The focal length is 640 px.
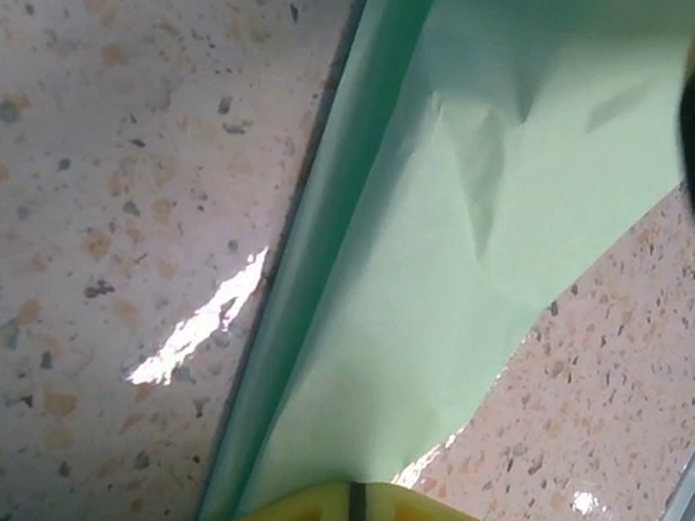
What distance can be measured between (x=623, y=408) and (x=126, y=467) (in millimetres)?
115

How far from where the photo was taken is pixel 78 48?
6.7cm

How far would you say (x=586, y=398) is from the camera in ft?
0.444

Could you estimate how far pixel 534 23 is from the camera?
94 mm

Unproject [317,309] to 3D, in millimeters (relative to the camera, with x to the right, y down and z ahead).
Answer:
(-4, 7, 87)

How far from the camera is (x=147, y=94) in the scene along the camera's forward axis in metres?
0.072

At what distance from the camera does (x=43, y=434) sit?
0.222ft

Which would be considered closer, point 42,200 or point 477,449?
point 42,200

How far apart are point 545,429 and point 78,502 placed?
0.090 meters

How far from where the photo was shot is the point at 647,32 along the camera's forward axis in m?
0.097

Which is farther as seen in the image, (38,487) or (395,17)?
(395,17)

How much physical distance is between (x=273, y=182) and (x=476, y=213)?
31mm

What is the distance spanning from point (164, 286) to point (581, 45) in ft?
0.228

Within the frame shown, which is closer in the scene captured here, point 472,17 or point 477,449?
point 472,17

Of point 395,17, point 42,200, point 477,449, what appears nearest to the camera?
point 42,200

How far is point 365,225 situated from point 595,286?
0.225 ft

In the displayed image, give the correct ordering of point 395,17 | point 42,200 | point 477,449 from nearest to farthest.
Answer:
point 42,200 < point 395,17 < point 477,449

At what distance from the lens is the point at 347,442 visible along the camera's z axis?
0.091 meters

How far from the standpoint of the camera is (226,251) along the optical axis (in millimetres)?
80

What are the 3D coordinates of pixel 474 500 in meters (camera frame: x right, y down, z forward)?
(0.023, 0.043, 0.114)

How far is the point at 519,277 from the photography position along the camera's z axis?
105 millimetres

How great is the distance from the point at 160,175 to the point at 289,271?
21 millimetres

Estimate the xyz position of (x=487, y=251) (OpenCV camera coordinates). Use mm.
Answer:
(21, -1, 98)
